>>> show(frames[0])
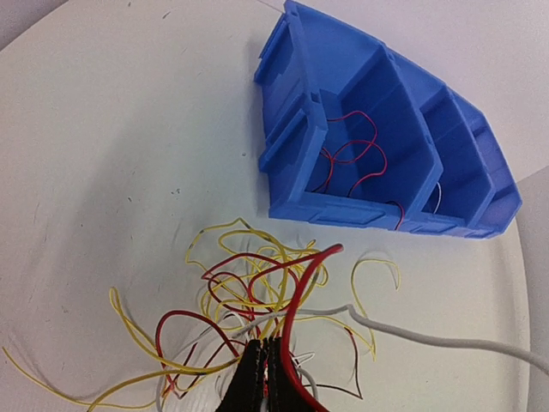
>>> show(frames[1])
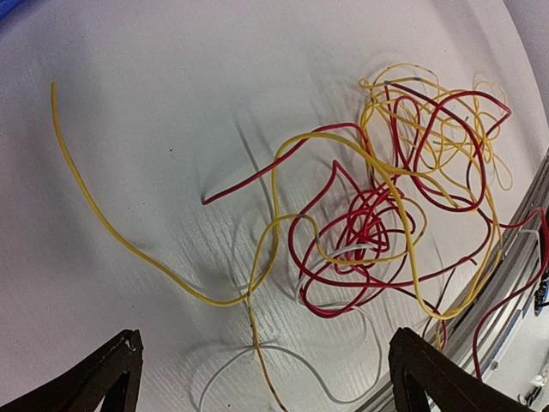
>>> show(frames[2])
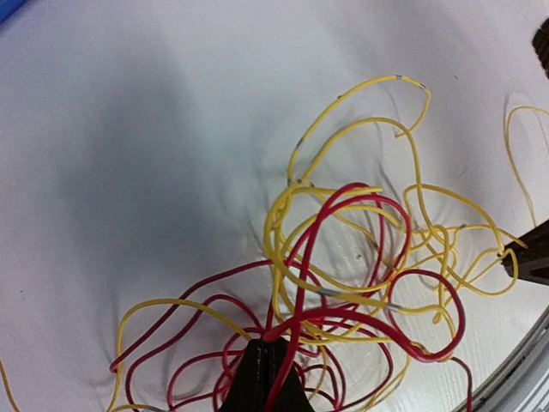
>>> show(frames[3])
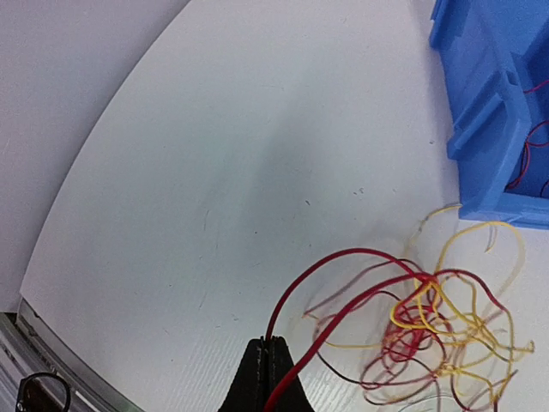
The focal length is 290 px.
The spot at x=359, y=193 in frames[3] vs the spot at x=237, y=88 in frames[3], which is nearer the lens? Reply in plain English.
Looking at the spot at x=359, y=193 in frames[3] and the spot at x=237, y=88 in frames[3], the camera sits closer to the spot at x=359, y=193 in frames[3].
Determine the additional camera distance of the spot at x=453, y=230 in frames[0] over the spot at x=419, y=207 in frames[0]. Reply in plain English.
The camera's distance to the spot at x=453, y=230 in frames[0] is greater than its distance to the spot at x=419, y=207 in frames[0] by 68 millimeters.
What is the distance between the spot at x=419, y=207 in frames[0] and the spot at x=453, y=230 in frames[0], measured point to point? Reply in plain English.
The direct distance between the spot at x=419, y=207 in frames[0] and the spot at x=453, y=230 in frames[0] works out to 125 millimeters.
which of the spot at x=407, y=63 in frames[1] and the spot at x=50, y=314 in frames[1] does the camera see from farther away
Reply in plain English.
As for the spot at x=407, y=63 in frames[1] and the spot at x=50, y=314 in frames[1], the farther away is the spot at x=407, y=63 in frames[1].
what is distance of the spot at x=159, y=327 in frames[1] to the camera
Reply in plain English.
The estimated depth of the spot at x=159, y=327 in frames[1] from the camera is 120 millimeters.
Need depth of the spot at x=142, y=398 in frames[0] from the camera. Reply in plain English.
The estimated depth of the spot at x=142, y=398 in frames[0] from the camera is 173 millimeters.
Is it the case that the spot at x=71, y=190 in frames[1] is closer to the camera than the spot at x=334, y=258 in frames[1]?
yes
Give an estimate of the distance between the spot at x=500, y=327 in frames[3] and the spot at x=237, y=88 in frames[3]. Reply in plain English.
The distance of the spot at x=500, y=327 in frames[3] from the spot at x=237, y=88 in frames[3] is about 330 millimeters.
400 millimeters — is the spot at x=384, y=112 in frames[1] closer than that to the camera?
yes
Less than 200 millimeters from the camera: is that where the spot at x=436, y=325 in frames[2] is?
yes
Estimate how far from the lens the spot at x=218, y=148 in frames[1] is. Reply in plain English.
The z-distance from the camera to the spot at x=218, y=148 in frames[1] is 132 millimeters.
